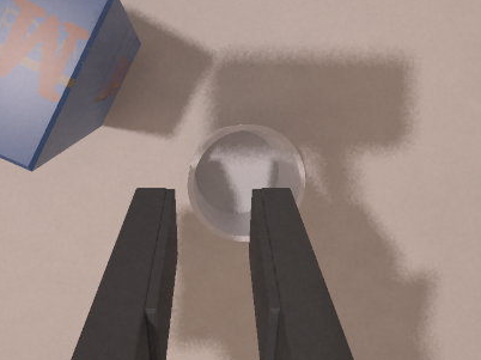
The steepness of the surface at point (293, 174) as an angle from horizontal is 83°.
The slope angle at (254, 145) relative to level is 0°.
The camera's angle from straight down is 16°.
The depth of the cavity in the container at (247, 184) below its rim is 2.0 cm.
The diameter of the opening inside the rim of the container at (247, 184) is 3.6 cm.
